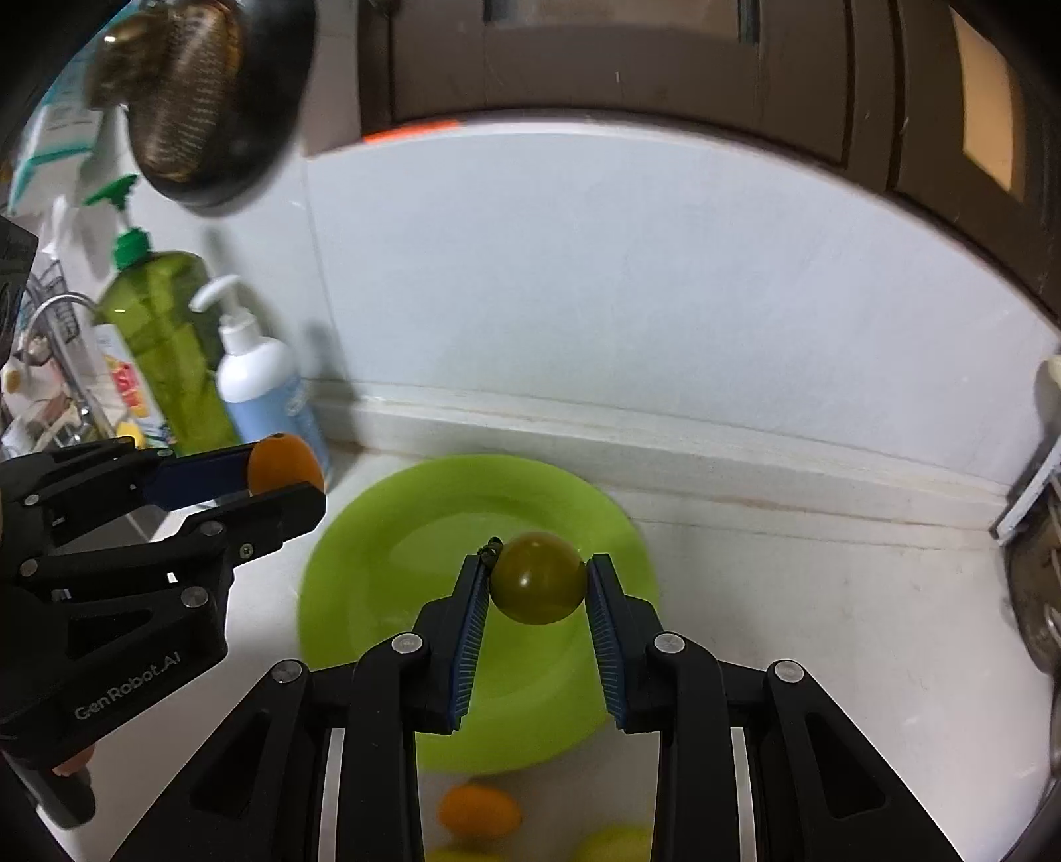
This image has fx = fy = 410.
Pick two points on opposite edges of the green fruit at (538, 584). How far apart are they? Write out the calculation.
Physical size ≈ 2.7 cm
Edges: (538, 532), (538, 624)
Size in pixels = 624 − 532 = 92 px
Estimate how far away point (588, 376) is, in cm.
27.5
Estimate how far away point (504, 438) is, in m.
0.308
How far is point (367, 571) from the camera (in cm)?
24.8
